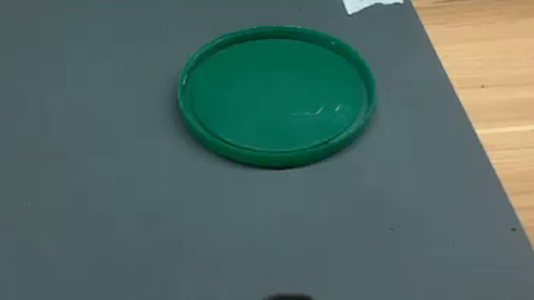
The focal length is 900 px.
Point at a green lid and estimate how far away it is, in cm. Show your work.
Pixel: (275, 97)
Endpoints: (178, 97), (375, 97)
Apparent size = 375 - 178 = 197 px
Actual size ≈ 8.7 cm
Depth = focal length · actual size / apparent size = 900 · 8.7 / 197 = 39.7 cm
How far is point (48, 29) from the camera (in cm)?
45.9
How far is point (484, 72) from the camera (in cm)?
41.9
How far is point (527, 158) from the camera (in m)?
0.373
